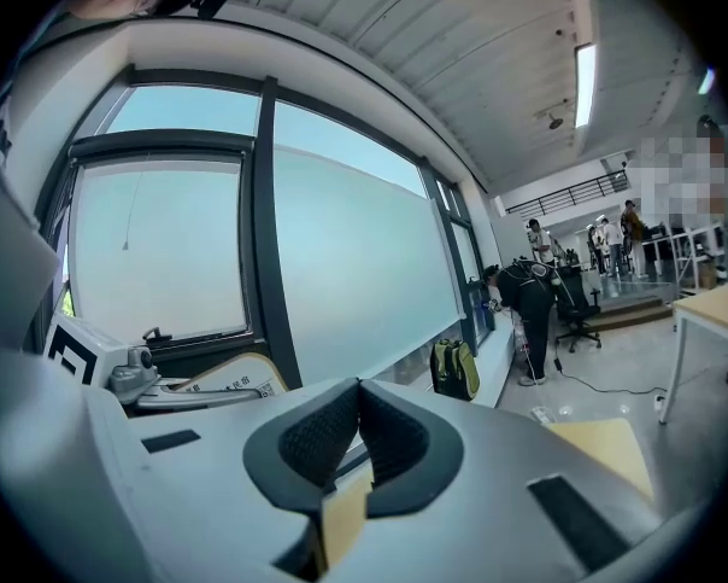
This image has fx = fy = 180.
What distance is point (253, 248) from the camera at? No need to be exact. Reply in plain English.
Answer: 55 cm.
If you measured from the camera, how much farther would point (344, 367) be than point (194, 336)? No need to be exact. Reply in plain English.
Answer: 26 cm farther.
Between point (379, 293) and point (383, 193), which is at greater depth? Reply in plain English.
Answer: Looks like point (383, 193).
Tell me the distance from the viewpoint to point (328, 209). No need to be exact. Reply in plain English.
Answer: Maybe 89 cm.
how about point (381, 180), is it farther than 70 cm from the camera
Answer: Yep
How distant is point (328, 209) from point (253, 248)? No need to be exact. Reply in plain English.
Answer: Around 48 cm, point to point.
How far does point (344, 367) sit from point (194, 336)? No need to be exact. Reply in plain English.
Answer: About 64 cm apart.
